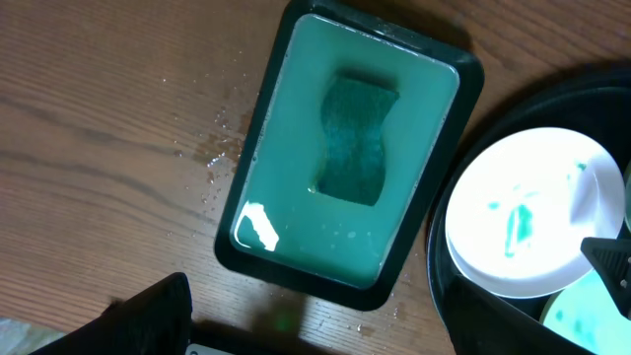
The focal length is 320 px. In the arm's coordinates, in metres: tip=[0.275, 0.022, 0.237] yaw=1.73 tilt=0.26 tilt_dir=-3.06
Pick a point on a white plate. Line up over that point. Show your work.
White plate: pixel (537, 198)
Spot straight below the gripper: (312, 164)
Error right in the image: about 0.243 m
Error up in the image: about -0.035 m
Image right, in the arm's axes = (cos(yaw), sin(yaw)) = (cos(1.73), sin(1.73)) = (-0.159, 0.987)
Image up, in the arm's axes = (-sin(yaw), cos(yaw)) = (-0.987, -0.159)
Move = error right * image right + error up * image up = 0.243 * (-0.159, 0.987) + (-0.035) * (-0.987, -0.159) = (-0.004, 0.245) m
Goal = tip + move = (0.275, 0.022) + (-0.004, 0.245) = (0.271, 0.267) m
Distance to move = sqrt((-0.004)^2 + 0.245^2) = 0.245 m
Lined up already (within 0.02 m)? 0.245 >= 0.02, so no
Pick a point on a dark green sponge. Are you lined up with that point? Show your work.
Dark green sponge: pixel (358, 103)
Spot straight below the gripper: (312, 164)
Error right in the image: about 0.042 m
Error up in the image: about 0.062 m
Image right, in the arm's axes = (cos(yaw), sin(yaw)) = (cos(1.73), sin(1.73)) = (-0.159, 0.987)
Image up, in the arm's axes = (-sin(yaw), cos(yaw)) = (-0.987, -0.159)
Move = error right * image right + error up * image up = 0.042 * (-0.159, 0.987) + 0.062 * (-0.987, -0.159) = (-0.068, 0.032) m
Goal = tip + move = (0.275, 0.022) + (-0.068, 0.032) = (0.207, 0.054) m
Distance to move = sqrt((-0.068)^2 + 0.032^2) = 0.075 m
Lined up (within 0.02 m)? 0.075 >= 0.02, so no
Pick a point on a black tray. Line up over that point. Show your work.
Black tray: pixel (584, 106)
Spot straight below the gripper: (312, 164)
Error right in the image: about 0.274 m
Error up in the image: about 0.062 m
Image right, in the arm's axes = (cos(yaw), sin(yaw)) = (cos(1.73), sin(1.73)) = (-0.159, 0.987)
Image up, in the arm's axes = (-sin(yaw), cos(yaw)) = (-0.987, -0.159)
Move = error right * image right + error up * image up = 0.274 * (-0.159, 0.987) + 0.062 * (-0.987, -0.159) = (-0.105, 0.261) m
Goal = tip + move = (0.275, 0.022) + (-0.105, 0.261) = (0.170, 0.283) m
Distance to move = sqrt((-0.105)^2 + 0.261^2) = 0.281 m
Lined up already (within 0.02 m)? 0.281 >= 0.02, so no
